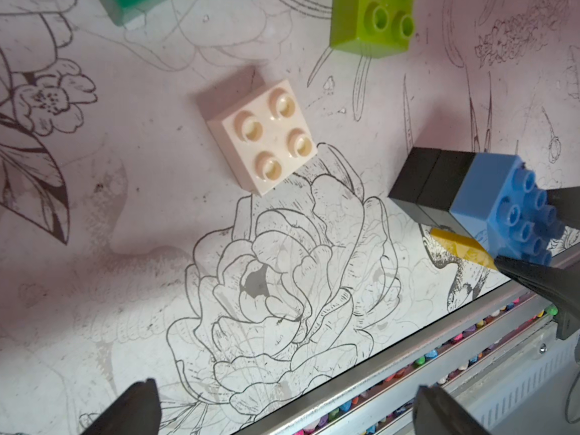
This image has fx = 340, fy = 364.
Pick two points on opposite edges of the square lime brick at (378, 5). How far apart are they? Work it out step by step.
Real size ≈ 3.7 cm
Edges: (332, 1), (413, 8)
Apparent size = √((413 − 332)² + (8 − 1)²) = 81 px
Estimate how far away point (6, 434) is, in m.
0.121
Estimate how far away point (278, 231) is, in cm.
16.3
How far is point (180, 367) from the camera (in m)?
0.150
